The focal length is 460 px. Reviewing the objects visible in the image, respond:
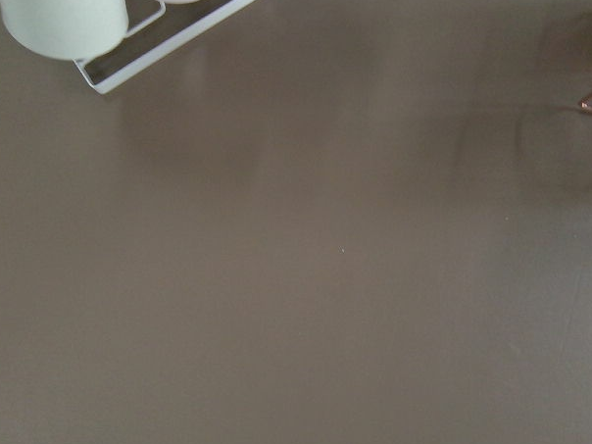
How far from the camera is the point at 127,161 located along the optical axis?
0.323m

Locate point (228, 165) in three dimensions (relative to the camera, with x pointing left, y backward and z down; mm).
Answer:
(47, -323, -40)

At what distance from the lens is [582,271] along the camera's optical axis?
12.68 inches

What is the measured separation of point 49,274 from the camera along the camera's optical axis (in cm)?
32.1

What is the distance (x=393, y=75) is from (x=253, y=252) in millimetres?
160

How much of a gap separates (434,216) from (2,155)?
0.309 metres

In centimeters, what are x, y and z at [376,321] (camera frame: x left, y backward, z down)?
(-5.7, -32.0, 7.0)

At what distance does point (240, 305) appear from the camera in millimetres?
320

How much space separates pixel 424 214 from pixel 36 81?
0.291 m

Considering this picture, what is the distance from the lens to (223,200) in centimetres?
32.3

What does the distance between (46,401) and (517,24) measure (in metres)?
0.428

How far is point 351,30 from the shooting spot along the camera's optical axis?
326mm

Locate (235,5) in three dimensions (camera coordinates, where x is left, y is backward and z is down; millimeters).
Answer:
(43, -326, -154)

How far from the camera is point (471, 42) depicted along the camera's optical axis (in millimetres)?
327

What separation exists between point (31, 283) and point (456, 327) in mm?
300

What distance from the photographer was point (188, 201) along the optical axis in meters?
0.322

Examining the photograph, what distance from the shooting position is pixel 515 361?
320 millimetres

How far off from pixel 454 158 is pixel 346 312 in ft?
0.438
